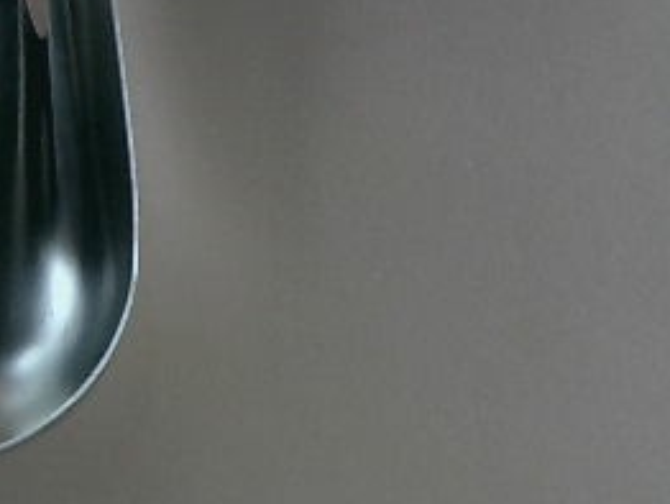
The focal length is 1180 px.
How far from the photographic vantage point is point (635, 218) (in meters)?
0.327

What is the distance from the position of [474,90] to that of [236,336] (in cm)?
9.4

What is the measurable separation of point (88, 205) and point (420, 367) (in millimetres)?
99

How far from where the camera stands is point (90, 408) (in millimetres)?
328

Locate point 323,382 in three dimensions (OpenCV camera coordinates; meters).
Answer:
(-0.003, 0.036, 0.327)

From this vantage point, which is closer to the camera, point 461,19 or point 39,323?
point 39,323

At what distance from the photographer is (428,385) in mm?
327

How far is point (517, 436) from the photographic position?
326 millimetres

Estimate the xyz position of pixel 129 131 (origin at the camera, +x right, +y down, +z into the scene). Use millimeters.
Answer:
(-51, -29, 298)

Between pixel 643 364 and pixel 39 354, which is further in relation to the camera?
pixel 643 364

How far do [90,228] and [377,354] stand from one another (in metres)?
0.084

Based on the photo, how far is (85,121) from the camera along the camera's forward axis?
0.307m

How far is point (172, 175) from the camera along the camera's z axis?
328mm

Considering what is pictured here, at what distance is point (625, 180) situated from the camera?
327mm

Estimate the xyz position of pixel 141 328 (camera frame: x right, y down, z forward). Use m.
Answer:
(-0.053, 0.021, 0.328)

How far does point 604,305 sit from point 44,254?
0.151 meters

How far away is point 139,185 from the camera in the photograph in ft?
1.078

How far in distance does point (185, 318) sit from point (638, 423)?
0.130 m

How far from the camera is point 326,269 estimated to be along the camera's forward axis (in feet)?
1.075

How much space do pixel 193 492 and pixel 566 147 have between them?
5.55 inches
